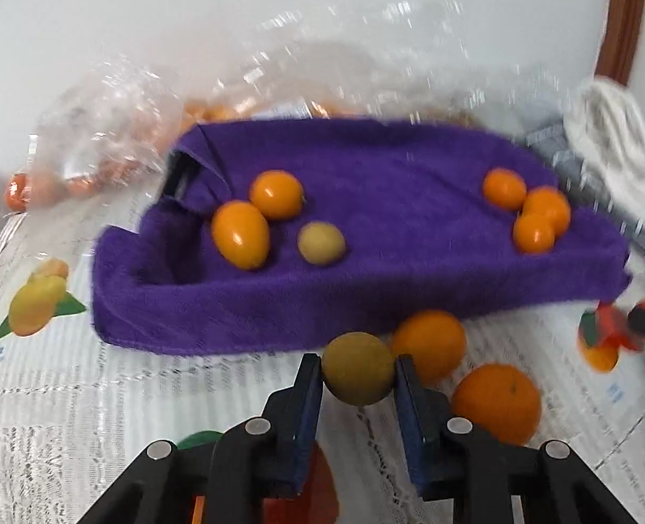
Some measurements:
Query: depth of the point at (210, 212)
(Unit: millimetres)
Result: The point at (210, 212) sits about 206 millimetres away.
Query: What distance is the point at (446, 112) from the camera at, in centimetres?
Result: Its depth is about 31.2 centimetres.
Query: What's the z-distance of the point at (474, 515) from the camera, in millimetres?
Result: 42 millimetres.
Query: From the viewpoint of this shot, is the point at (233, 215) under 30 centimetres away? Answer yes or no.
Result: Yes
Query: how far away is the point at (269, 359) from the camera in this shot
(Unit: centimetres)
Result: 14.8 centimetres from the camera.
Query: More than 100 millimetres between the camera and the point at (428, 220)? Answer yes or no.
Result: Yes
